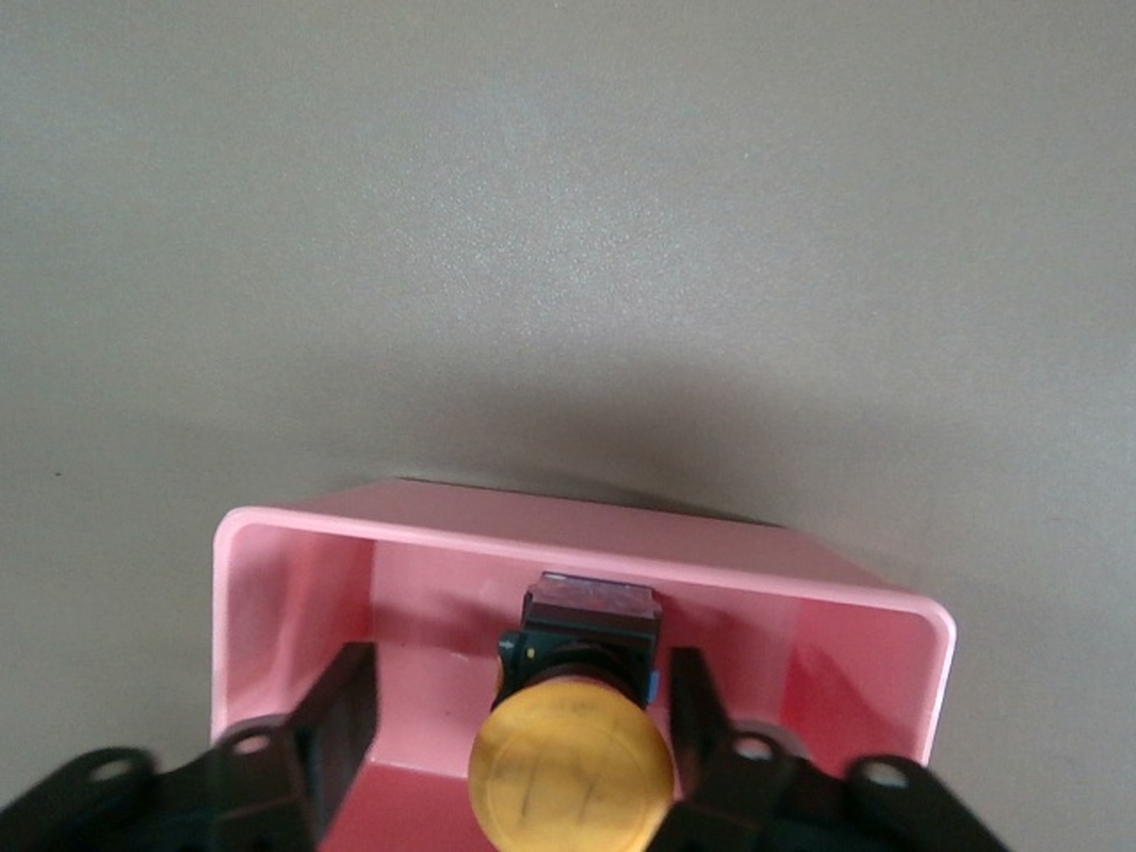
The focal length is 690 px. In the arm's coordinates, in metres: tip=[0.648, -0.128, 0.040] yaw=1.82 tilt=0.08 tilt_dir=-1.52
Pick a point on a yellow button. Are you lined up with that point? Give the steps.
Yellow button: at (572, 765)
Where the gripper would land: (527, 678)
Offset right in the image ≈ 0.014 m
Offset up in the image ≈ 0.004 m
Image right, in the arm's axes = (cos(yaw), sin(yaw)) = (cos(1.82), sin(1.82)) = (-0.247, 0.969)
Image up, in the arm's axes = (-sin(yaw), cos(yaw)) = (-0.969, -0.247)
Move = offset right × image right + offset up × image up = 0.014 × (-0.247, 0.969) + 0.004 × (-0.969, -0.247) = (-0.007, 0.013) m
Target = tip + move = (0.648, -0.128) + (-0.007, 0.013) = (0.641, -0.115) m
Length of the move = √((-0.007)² + 0.013²) = 0.015 m
Lined up (within 0.02 m)? 0.015 < 0.02, so yes
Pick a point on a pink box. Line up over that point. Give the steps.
Pink box: at (284, 584)
Where the gripper would land: (527, 678)
Offset right in the image ≈ -0.053 m
Offset up in the image ≈ 0.025 m
Image right, in the arm's axes = (cos(yaw), sin(yaw)) = (cos(1.82), sin(1.82)) = (-0.247, 0.969)
Image up, in the arm's axes = (-sin(yaw), cos(yaw)) = (-0.969, -0.247)
Move = offset right × image right + offset up × image up = -0.053 × (-0.247, 0.969) + 0.025 × (-0.969, -0.247) = (-0.011, -0.058) m
Target = tip + move = (0.648, -0.128) + (-0.011, -0.058) = (0.637, -0.186) m
Length of the move = √((-0.011)² + (-0.058)²) = 0.059 m
Lined up to begin with (within 0.02 m)? 0.059 ≥ 0.02, so no
